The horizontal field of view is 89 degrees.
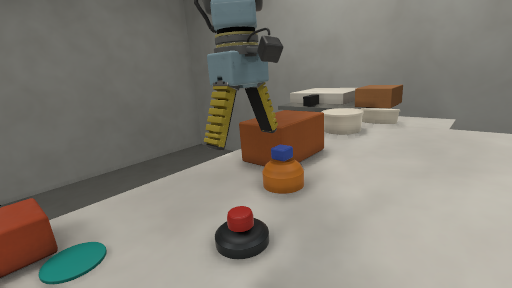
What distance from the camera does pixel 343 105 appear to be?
181.8 centimetres

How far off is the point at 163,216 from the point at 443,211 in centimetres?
59.3

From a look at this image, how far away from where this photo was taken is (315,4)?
2582 millimetres

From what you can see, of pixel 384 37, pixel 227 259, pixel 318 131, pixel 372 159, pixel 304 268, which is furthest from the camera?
pixel 384 37

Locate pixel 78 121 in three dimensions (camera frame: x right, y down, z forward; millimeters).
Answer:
(-2119, -269, 3136)

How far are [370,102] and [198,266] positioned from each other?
152.8cm

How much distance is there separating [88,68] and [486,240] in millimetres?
3760

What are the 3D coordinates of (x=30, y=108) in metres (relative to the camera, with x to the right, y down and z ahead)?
(-2.399, -0.378, 2.795)

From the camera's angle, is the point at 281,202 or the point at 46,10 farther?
the point at 46,10

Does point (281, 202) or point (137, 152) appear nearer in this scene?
point (281, 202)

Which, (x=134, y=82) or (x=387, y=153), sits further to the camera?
(x=134, y=82)

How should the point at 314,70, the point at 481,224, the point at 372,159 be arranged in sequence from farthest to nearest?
the point at 314,70 → the point at 372,159 → the point at 481,224

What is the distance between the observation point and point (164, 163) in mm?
3646

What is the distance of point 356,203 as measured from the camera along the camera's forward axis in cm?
58.7

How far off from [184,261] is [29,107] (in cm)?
332.3

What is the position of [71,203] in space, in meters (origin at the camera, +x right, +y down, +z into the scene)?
(-1.858, 0.599, 2.646)

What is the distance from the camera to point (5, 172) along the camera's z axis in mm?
2714

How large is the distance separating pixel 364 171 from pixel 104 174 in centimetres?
349.4

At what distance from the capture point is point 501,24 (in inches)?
69.85

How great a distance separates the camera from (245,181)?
74.7 centimetres

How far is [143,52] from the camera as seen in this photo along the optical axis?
3598 millimetres

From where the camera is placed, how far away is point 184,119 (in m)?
4.218

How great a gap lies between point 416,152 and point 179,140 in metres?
3.762
